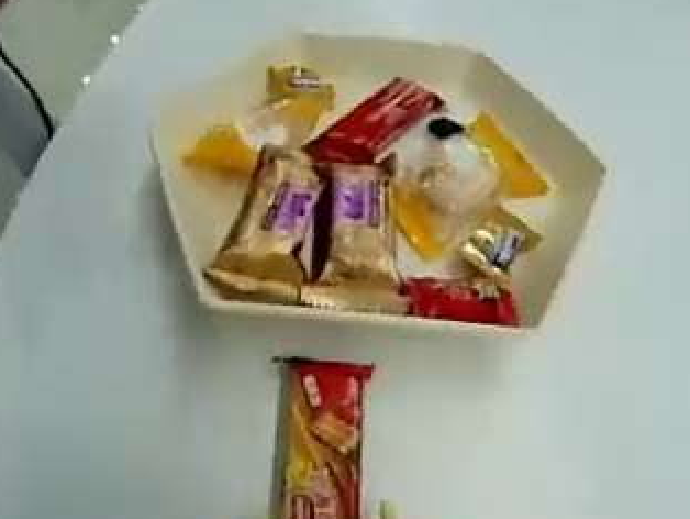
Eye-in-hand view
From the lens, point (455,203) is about 20 cm away.
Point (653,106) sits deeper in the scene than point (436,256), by 12 cm.
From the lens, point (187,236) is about 17 cm away.
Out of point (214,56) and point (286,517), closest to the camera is point (286,517).
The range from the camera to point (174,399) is 17 cm.
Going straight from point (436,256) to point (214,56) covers 24 cm.
